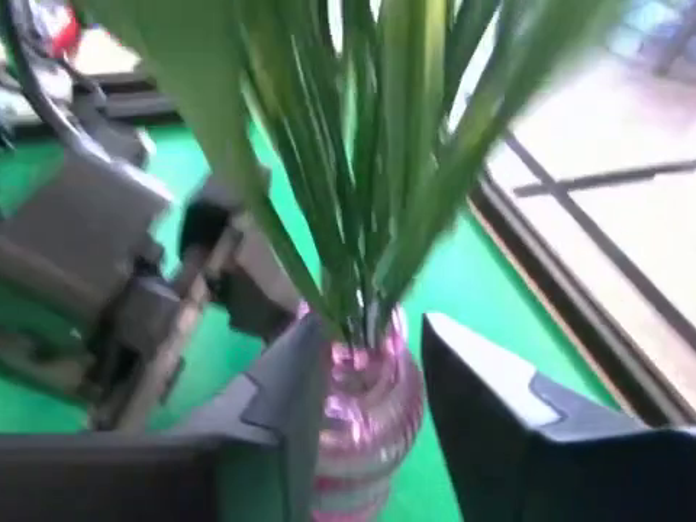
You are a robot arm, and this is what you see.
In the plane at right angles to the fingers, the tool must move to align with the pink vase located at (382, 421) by 0 cm left and 2 cm down.
